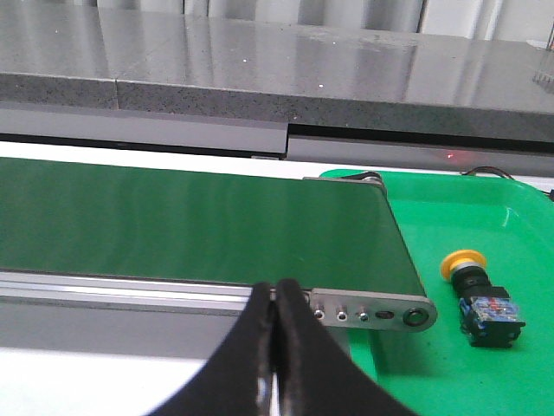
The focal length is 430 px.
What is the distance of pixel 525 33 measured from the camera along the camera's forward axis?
110.6 centimetres

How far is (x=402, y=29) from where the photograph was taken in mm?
1111

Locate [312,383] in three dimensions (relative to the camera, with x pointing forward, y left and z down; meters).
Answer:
(0.068, -0.006, 0.029)

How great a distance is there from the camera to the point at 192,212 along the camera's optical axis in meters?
0.342

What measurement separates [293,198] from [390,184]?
18.4 cm

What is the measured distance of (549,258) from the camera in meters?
0.438

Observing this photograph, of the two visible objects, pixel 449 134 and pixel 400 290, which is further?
pixel 449 134

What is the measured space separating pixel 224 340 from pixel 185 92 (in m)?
0.502

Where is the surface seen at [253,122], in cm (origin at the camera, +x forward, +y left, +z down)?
(57.6, 2.8, -10.2)

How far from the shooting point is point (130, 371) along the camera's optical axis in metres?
0.294

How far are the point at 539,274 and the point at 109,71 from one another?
55.7 cm

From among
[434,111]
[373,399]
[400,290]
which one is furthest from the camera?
[434,111]

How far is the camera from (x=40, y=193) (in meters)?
0.350

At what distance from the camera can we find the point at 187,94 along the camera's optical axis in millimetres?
548

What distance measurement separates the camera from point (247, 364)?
0.074 m

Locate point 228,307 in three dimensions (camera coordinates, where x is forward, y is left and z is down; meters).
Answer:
(0.276, 0.030, 0.071)

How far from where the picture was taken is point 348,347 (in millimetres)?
289

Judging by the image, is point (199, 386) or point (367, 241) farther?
point (367, 241)

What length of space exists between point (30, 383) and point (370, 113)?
46.3cm

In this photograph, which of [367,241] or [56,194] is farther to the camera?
[56,194]

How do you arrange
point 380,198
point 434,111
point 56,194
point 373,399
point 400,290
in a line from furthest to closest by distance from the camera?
point 434,111 → point 380,198 → point 56,194 → point 400,290 → point 373,399

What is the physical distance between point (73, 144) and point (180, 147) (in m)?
0.147

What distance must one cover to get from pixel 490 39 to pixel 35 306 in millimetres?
1181
